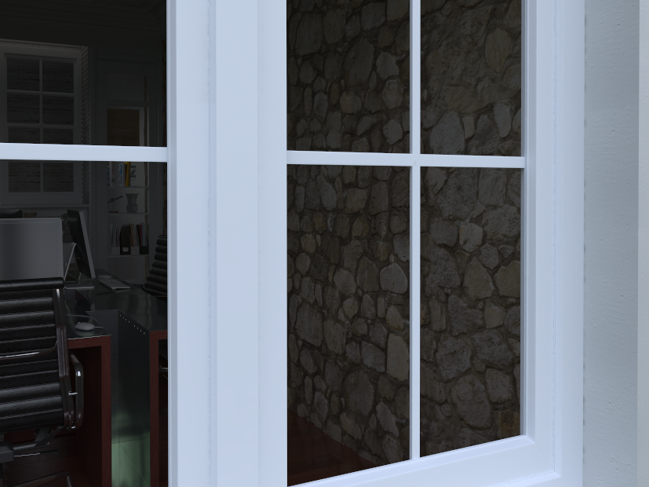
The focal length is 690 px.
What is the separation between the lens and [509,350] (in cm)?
262

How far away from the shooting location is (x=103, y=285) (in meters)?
4.43

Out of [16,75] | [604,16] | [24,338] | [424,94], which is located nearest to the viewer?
[604,16]

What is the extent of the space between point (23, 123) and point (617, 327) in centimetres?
613

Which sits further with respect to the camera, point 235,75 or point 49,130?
point 49,130

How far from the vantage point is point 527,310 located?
4.67 ft

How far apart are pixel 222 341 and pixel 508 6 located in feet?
6.43

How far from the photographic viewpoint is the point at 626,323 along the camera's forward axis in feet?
4.49

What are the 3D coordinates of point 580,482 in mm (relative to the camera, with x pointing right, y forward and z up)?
(528, 1482, -492)

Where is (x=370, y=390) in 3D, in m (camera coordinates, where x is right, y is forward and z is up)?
(0.22, 3.49, -0.72)

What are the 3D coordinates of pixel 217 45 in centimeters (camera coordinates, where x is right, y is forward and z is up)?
(-16, 104, 30)

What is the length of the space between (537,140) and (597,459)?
0.66 m

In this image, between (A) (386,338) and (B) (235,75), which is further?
(A) (386,338)

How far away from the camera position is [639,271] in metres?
1.74

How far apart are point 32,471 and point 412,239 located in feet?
9.28

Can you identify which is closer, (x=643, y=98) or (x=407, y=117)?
(x=643, y=98)

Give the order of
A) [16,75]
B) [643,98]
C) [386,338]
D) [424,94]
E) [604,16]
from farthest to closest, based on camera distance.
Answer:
[16,75]
[386,338]
[424,94]
[643,98]
[604,16]

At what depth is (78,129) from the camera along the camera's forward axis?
6.58 m

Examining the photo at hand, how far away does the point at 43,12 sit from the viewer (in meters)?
5.97

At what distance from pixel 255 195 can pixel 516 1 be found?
1.80 meters

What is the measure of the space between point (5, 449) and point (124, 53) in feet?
14.9

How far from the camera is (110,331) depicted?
11.7 feet

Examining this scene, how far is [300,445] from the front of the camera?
3729mm
